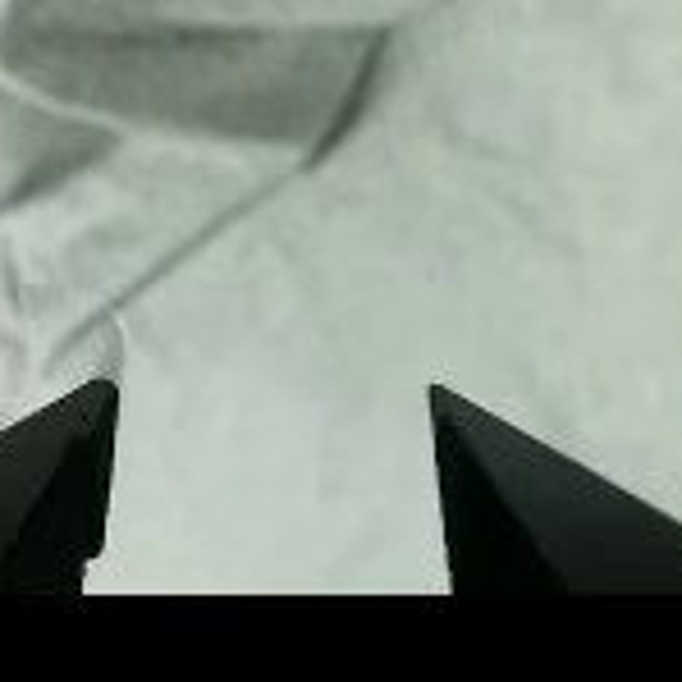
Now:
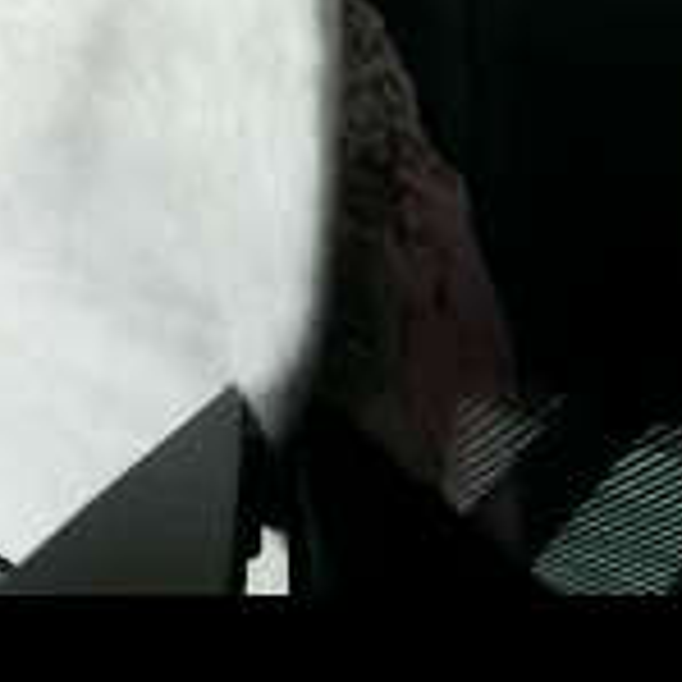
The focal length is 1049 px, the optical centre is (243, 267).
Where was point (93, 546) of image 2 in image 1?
on the gripper
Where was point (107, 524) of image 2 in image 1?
on the gripper
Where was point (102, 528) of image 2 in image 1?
on the gripper
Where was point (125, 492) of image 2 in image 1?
on the gripper
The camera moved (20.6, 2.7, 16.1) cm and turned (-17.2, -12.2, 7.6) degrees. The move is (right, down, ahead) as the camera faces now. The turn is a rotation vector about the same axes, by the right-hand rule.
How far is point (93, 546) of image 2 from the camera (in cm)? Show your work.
Same point in image 1: it moves with the camera, so can't triangulate
Depth ~ 13.3 cm
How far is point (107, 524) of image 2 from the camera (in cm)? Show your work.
Same point in image 1: it moves with the camera, so can't triangulate
Depth ~ 13.8 cm
